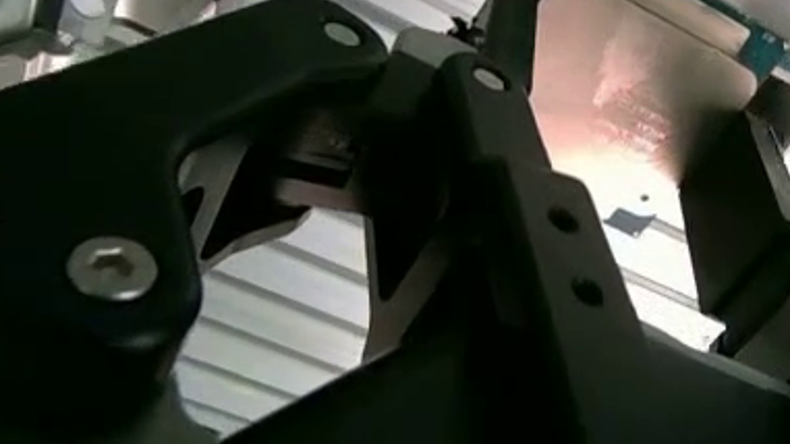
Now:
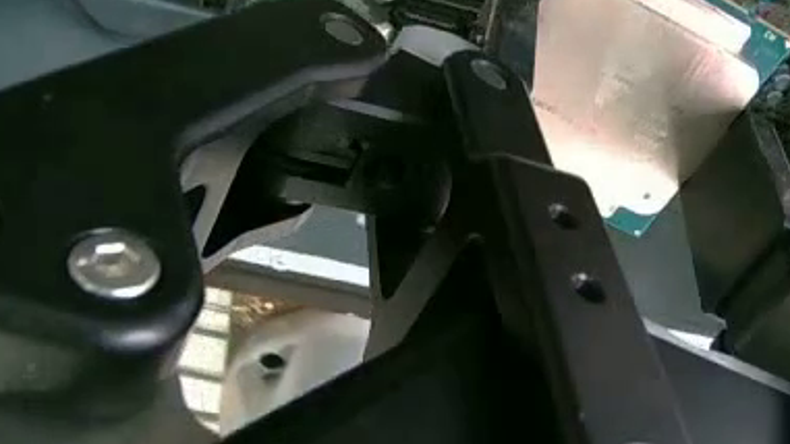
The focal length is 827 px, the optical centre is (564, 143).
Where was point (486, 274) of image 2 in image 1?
on the gripper
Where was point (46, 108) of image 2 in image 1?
on the gripper
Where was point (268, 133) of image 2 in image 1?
on the gripper
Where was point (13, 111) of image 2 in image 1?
on the gripper
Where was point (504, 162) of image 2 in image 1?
on the gripper
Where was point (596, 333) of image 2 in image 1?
on the gripper
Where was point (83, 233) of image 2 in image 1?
on the gripper
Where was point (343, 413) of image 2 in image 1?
on the gripper
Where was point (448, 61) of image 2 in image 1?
on the gripper
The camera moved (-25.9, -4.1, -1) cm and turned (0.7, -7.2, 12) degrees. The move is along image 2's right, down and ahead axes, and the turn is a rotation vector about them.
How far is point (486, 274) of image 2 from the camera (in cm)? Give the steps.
Same point in image 1: it moves with the camera, so can't triangulate
Depth ≈ 8.4 cm
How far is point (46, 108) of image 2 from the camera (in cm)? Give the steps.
Same point in image 1: it moves with the camera, so can't triangulate
Depth ≈ 7.3 cm
